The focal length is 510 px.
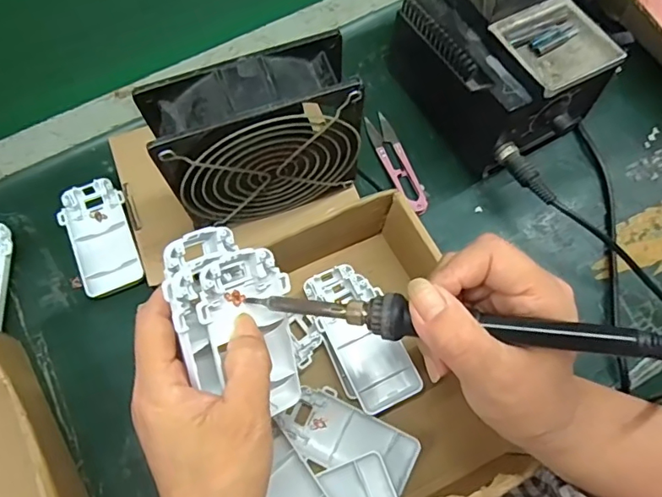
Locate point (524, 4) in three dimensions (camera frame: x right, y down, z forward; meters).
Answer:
(0.139, -0.175, 0.374)

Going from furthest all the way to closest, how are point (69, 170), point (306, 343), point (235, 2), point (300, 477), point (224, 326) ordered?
point (235, 2) > point (69, 170) > point (306, 343) > point (300, 477) > point (224, 326)

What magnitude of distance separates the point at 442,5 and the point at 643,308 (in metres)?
0.29

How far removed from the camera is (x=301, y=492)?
1.110 feet

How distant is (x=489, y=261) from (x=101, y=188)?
0.32 meters

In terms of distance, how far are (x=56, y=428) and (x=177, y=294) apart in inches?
7.67

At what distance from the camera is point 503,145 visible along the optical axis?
418 millimetres

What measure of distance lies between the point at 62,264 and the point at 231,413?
0.24 m

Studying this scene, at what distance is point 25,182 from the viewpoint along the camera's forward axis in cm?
42.7

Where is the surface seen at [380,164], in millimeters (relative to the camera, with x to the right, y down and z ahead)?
(43, -73, 449)

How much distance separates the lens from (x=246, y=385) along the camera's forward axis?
0.24m

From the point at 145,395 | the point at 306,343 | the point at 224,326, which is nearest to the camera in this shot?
the point at 145,395

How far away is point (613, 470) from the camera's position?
0.28 m

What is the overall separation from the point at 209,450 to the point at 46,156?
0.33 metres

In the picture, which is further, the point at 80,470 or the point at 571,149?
the point at 571,149

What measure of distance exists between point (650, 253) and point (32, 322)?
1.635ft

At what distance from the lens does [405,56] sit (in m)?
0.46

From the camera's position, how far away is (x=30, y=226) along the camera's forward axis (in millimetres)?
417

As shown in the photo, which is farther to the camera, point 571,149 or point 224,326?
point 571,149

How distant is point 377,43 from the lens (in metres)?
0.50

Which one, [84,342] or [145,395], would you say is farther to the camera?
[84,342]

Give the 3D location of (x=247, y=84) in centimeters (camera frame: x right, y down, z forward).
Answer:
(-4.4, -8.6, 27.0)

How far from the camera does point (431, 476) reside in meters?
0.36
